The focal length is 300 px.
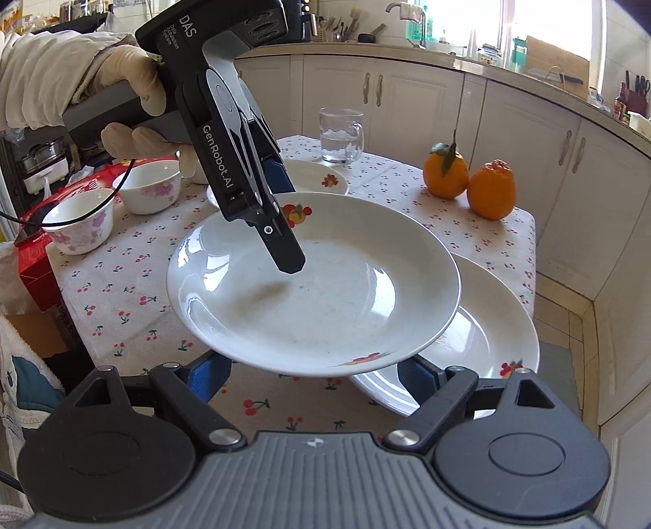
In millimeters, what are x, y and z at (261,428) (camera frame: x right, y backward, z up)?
(-34, -174, -94)

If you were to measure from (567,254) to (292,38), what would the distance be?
1.603m

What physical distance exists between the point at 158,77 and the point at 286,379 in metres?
0.214

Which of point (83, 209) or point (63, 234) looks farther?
point (83, 209)

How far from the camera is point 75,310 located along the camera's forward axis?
0.232 metres

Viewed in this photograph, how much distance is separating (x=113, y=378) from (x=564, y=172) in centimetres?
127.0

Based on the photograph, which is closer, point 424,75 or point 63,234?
point 63,234

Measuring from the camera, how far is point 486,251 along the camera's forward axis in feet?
1.118

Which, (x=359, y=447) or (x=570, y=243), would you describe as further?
(x=570, y=243)

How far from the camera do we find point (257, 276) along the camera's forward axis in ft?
0.586

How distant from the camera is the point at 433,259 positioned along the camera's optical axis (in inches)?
6.65

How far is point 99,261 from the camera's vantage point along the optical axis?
29.4cm

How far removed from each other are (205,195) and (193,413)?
41.1 cm

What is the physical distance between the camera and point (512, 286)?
29.0cm

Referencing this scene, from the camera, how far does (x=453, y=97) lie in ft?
2.952

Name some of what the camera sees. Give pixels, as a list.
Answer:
- red box (33, 261)

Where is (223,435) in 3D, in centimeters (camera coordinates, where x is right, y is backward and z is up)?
(-2.0, -5.7, -3.4)

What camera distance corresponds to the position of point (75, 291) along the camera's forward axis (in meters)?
0.252
